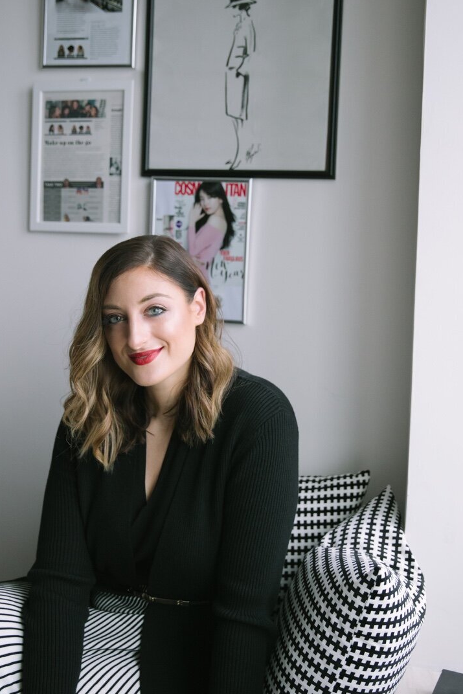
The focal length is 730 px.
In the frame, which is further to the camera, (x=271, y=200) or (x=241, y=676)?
(x=271, y=200)

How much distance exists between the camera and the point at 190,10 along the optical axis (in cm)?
189

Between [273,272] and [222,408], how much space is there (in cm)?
54

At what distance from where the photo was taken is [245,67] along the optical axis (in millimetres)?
1862

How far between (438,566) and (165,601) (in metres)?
0.59

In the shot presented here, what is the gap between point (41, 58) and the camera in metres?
2.00

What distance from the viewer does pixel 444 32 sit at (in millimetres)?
1530

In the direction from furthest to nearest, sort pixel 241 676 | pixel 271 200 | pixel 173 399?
pixel 271 200, pixel 173 399, pixel 241 676

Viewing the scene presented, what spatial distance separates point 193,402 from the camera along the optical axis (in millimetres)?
1466

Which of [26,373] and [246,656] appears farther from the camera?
[26,373]

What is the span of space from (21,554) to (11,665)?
84 cm

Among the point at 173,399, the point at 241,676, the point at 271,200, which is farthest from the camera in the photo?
the point at 271,200

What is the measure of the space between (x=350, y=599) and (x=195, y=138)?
122cm

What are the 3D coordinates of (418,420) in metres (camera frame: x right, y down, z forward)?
(0.40, 0.16, 1.58)

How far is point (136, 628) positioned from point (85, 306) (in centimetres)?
66

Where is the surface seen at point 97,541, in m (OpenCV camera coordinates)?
(-0.27, 0.40, 1.50)

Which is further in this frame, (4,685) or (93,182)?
(93,182)

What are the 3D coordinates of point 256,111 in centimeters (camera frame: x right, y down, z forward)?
(6, -61, 186)

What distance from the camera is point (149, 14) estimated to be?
191 centimetres

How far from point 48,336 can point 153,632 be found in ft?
3.08

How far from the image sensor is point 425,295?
156cm

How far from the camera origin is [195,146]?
191 cm

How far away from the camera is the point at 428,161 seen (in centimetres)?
155
